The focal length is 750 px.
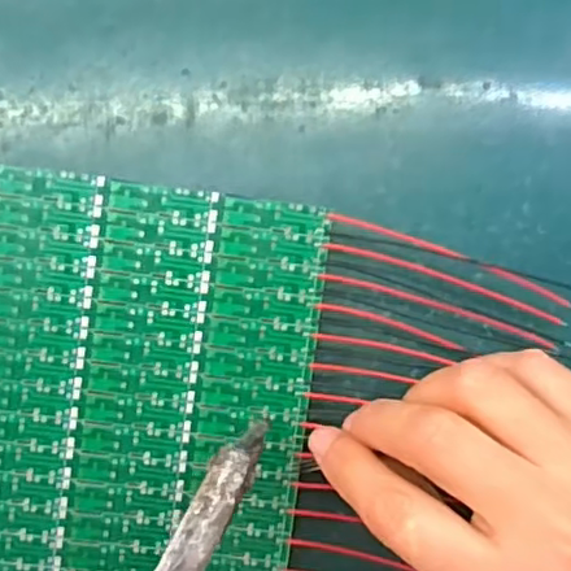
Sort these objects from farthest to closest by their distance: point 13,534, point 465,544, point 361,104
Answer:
point 361,104, point 13,534, point 465,544

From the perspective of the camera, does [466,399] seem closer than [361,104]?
Yes

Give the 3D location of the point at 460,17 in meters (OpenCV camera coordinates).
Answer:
(0.065, -0.099, 0.291)

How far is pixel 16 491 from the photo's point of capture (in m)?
0.263

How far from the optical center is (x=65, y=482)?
26.4 cm

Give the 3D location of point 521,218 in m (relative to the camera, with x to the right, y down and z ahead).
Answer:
(0.090, -0.025, 0.289)

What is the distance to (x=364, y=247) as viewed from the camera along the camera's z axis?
0.283 meters

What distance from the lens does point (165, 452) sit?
26.7cm

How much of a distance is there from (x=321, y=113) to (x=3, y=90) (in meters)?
0.115

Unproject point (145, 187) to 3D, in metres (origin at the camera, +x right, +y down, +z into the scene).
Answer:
(-0.049, -0.034, 0.270)

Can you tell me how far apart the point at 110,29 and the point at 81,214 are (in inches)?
2.75

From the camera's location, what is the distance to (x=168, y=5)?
0.286m

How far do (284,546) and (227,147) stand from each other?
0.148 m

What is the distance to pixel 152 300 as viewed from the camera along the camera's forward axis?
270 mm

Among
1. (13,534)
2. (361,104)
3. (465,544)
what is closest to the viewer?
(465,544)

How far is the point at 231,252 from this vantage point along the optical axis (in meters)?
0.272

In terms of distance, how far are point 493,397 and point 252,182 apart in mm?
124

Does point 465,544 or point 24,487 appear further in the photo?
point 24,487

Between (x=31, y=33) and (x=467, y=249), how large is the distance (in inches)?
6.98

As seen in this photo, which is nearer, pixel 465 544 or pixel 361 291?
pixel 465 544

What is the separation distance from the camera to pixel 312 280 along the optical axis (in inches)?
10.72

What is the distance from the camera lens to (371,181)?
288mm

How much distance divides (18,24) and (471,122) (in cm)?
16.8
